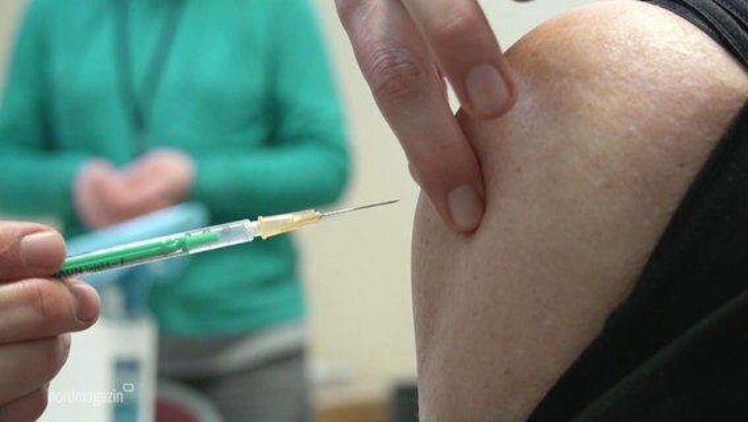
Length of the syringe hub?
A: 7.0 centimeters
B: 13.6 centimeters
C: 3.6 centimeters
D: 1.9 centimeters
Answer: D
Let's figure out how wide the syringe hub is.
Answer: 0.5 centimeters
